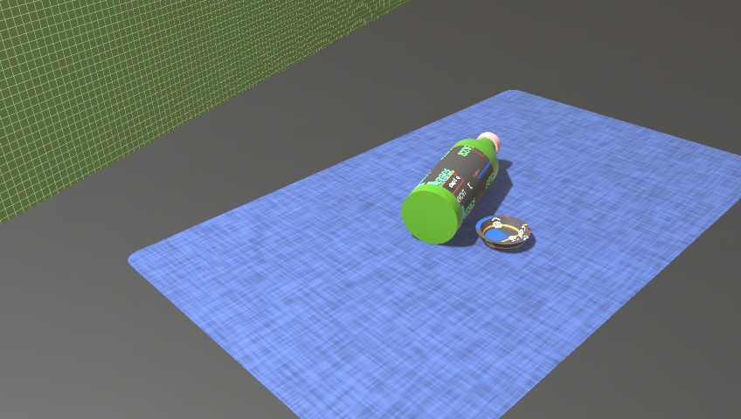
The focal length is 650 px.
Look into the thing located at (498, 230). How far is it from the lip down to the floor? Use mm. About 10mm
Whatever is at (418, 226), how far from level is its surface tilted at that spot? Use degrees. About 90°
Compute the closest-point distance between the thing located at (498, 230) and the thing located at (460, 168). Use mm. About 12mm
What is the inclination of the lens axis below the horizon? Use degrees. About 31°
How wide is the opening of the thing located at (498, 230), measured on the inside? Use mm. About 46mm
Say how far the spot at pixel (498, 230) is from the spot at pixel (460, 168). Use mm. About 75mm
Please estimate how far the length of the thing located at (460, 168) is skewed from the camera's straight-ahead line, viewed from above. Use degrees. About 28°
